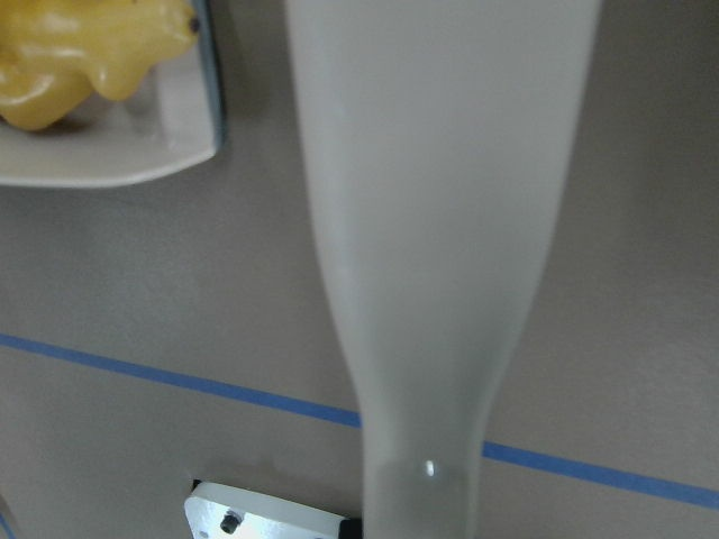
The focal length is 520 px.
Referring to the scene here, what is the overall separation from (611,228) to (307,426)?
0.181m

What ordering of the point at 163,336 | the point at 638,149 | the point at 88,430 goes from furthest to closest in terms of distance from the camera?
the point at 88,430, the point at 163,336, the point at 638,149

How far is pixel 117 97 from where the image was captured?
19.4cm

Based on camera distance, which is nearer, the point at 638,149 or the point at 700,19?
the point at 700,19

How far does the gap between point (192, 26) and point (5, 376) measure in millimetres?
314

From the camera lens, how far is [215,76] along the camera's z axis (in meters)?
0.195

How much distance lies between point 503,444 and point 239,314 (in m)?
0.137

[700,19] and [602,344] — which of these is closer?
[700,19]

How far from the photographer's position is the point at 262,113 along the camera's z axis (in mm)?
197

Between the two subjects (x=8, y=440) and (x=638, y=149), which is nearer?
(x=638, y=149)

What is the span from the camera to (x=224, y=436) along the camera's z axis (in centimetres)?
30.7

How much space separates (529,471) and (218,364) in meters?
0.164

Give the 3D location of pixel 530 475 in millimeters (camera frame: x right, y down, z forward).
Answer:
(78, 95, 237)

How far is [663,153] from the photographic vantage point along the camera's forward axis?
0.157 m

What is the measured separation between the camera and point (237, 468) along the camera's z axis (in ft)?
1.042

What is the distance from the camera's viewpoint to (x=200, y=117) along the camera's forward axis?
0.670ft

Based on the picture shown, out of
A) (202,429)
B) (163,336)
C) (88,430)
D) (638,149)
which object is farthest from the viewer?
(88,430)

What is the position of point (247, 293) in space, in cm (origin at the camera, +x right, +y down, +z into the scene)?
(-5.4, 1.2, 24.6)

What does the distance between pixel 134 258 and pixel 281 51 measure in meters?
0.138

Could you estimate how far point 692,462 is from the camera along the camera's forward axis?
20.4cm

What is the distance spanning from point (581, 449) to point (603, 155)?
0.128 meters

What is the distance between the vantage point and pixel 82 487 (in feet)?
1.341

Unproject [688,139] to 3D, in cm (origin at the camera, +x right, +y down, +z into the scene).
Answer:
(9.7, -3.8, 15.3)
